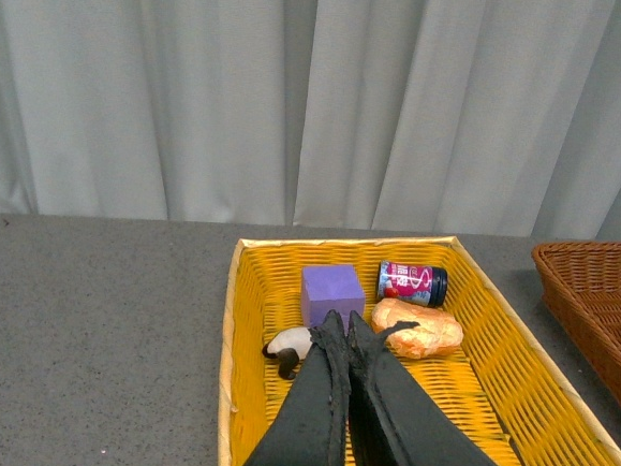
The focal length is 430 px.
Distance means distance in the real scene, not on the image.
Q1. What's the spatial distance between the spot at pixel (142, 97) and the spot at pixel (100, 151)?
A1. 10.6 centimetres

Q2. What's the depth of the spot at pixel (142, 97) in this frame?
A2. 57.2 centimetres

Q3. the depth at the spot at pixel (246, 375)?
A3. 37.2 centimetres

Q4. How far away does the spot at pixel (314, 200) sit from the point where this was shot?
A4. 65.5 centimetres

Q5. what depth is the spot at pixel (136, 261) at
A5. 57.2 centimetres

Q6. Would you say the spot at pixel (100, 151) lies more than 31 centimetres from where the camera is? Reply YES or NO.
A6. YES

